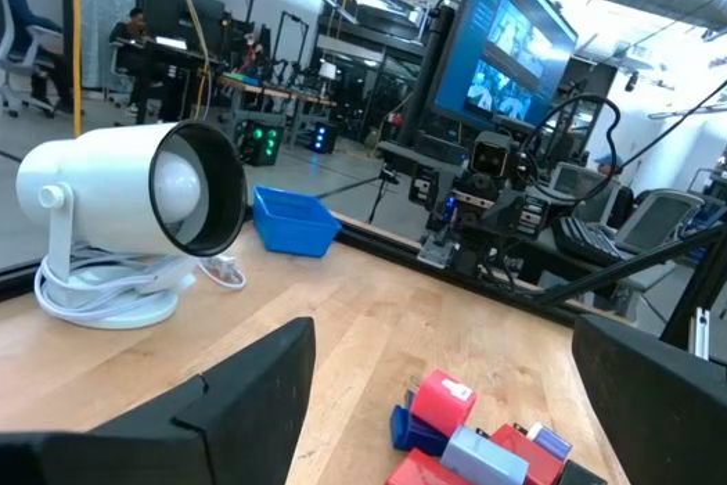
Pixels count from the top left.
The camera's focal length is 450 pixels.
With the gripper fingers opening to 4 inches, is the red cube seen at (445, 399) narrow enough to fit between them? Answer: Yes
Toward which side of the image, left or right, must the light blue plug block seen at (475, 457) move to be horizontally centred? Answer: Left
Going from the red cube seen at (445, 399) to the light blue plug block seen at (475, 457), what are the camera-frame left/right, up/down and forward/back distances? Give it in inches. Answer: Right 0.7 inches, down 1.3 inches, back 1.0 inches
